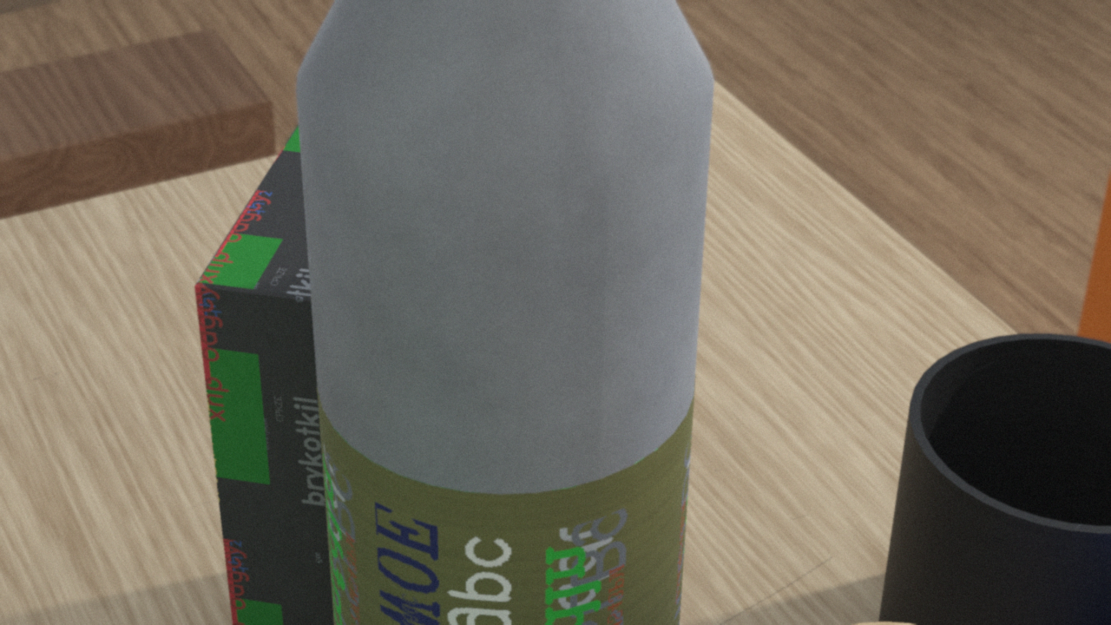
Point (362, 186) has a depth from the camera of 15.4 inches.
Point (78, 66) appears at a camera distance of 81.5 inches.
Seen from the camera, point (237, 553) lies at a depth of 20.5 inches.
Between point (85, 360) and point (608, 615), the one closer to the camera is point (608, 615).
The range from the camera to point (605, 386) is 16.3 inches.
Relative to the camera, point (962, 601) sits at a depth of 21.7 inches.
Between point (237, 553) and point (962, 601), the distance is 7.9 inches.
From point (608, 615) to point (78, 66) it is 68.0 inches.
